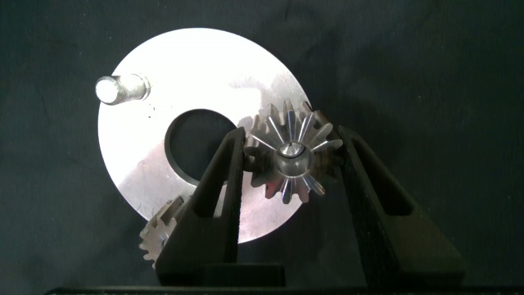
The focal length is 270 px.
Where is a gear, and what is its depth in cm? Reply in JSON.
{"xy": [288, 147], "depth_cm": 10.7}
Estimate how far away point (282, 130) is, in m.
0.108
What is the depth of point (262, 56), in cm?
14.2
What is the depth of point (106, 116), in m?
0.159
